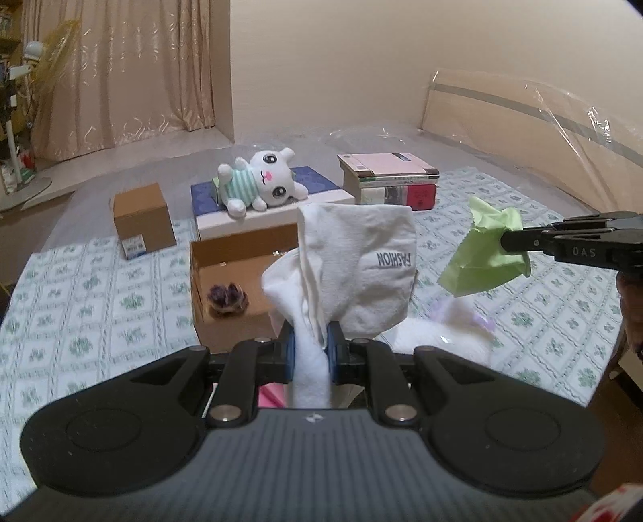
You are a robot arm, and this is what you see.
Where along the depth axis is the spot at pixel column 471, row 340, counting from the camera? Tell me briefly.
286 millimetres or so.
I'd like to know how much farther the spot at pixel column 94, row 183 is than the spot at pixel column 364, row 475 from where the camera is. Tell me briefly.
Close to 907 millimetres.
Which one is farther, camera-wise: the spot at pixel column 465, row 442 or the spot at pixel column 133, row 154? Tell me briefly.
The spot at pixel column 133, row 154 is farther.
distance camera the white sock located at column 354, row 277
Tell me briefly.
160 millimetres or so.
Please verify whether the lens is less than 700 millimetres from the spot at pixel column 542, row 315. Answer yes or no.
yes
